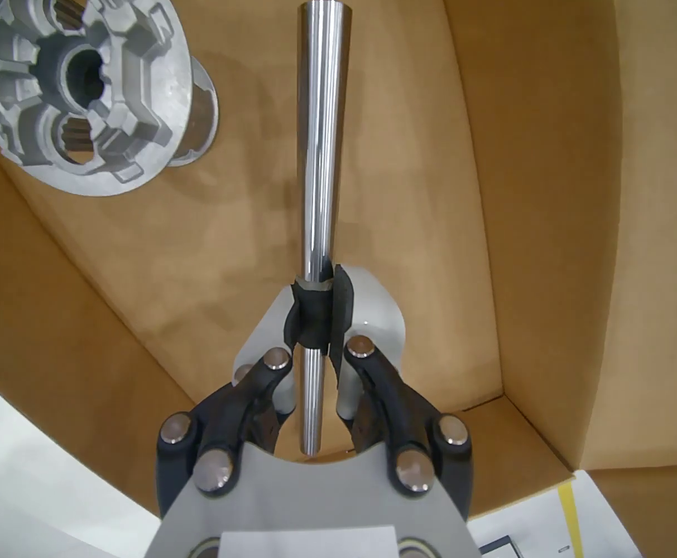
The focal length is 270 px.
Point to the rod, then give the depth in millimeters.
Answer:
(317, 119), 82 millimeters

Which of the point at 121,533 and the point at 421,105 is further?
the point at 121,533

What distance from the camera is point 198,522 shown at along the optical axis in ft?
0.17

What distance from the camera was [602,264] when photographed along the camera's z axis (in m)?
0.09

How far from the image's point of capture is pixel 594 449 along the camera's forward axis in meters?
0.14

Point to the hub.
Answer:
[85,87]

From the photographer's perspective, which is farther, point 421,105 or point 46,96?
point 421,105

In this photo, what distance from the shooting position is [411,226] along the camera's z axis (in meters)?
0.14

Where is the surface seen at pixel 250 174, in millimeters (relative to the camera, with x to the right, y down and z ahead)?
(-41, -48, 121)

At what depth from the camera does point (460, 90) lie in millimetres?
111

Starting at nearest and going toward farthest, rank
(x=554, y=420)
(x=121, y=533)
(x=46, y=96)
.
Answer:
(x=46, y=96) < (x=554, y=420) < (x=121, y=533)

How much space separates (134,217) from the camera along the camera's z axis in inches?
4.80

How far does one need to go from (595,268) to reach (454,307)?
84 millimetres

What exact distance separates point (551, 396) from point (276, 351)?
15.5 cm

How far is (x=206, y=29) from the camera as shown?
0.09 m

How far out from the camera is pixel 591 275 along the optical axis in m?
0.09

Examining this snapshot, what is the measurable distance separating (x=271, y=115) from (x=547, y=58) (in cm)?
9.8

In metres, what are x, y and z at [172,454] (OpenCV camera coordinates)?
(-0.040, 0.043, 0.063)

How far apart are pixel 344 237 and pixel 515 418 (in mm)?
181
